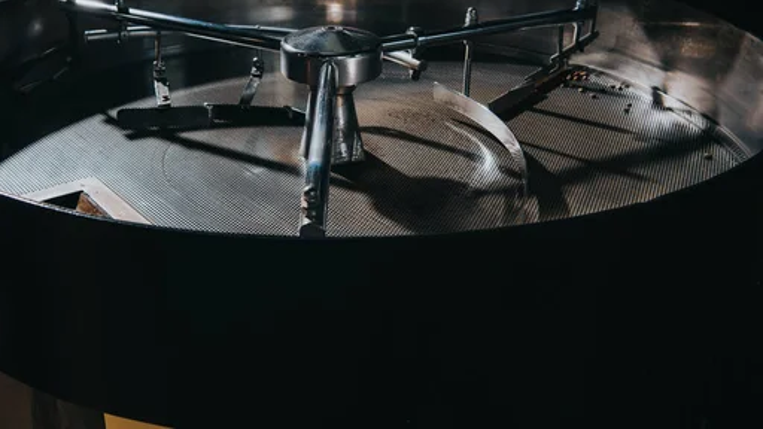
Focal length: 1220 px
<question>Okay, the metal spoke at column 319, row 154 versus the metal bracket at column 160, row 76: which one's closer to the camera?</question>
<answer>The metal spoke</answer>
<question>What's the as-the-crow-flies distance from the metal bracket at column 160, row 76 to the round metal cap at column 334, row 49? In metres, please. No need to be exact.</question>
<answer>Around 0.3 metres</answer>
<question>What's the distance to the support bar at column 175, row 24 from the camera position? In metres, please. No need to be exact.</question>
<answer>Around 1.7 metres</answer>
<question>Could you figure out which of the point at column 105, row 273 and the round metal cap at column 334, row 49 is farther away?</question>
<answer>The round metal cap at column 334, row 49</answer>
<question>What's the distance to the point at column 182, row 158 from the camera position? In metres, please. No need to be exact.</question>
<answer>Around 1.7 metres</answer>
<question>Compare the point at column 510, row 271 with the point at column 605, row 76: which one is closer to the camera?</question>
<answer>The point at column 510, row 271</answer>
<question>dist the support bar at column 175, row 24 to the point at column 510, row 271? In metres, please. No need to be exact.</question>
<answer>Around 0.7 metres</answer>
